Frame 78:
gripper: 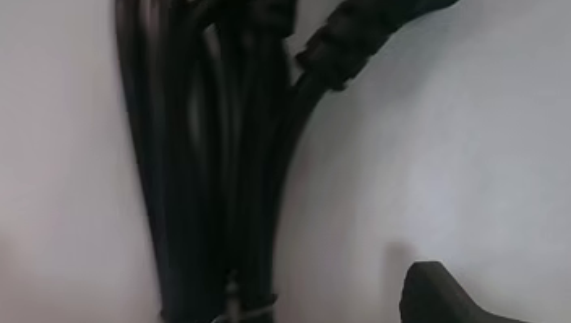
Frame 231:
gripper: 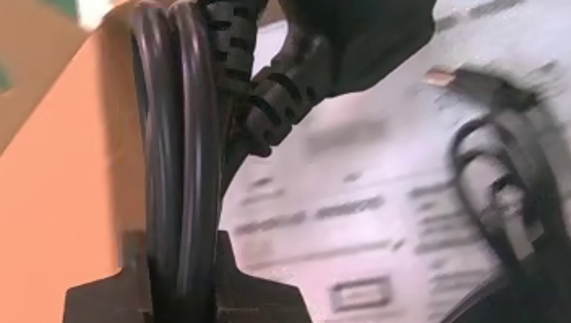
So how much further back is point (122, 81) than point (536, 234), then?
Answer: ~0.035 meters
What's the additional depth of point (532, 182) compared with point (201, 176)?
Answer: ~0.096 meters
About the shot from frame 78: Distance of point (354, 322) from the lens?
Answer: ~0.181 meters
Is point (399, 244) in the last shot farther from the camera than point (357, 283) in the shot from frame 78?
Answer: Yes
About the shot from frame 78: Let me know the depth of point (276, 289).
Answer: ~0.180 meters
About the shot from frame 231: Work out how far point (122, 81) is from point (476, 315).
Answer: ~0.147 meters
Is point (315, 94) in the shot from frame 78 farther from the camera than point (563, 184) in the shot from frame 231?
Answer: No
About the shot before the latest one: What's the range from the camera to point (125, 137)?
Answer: ~0.180 meters
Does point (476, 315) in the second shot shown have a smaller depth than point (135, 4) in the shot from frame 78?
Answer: No
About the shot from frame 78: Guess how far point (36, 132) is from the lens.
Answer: ~0.178 meters
